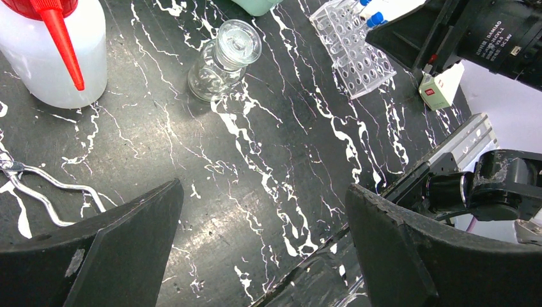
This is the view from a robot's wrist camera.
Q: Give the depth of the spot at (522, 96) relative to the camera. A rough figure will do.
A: About 54cm.
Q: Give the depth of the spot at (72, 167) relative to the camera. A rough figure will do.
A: About 23cm.
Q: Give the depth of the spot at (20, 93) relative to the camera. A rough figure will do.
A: About 22cm.
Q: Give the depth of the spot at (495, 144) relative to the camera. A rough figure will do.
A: About 62cm.
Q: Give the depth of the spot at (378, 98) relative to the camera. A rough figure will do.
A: About 44cm.
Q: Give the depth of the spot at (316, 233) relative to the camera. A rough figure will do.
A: About 34cm.
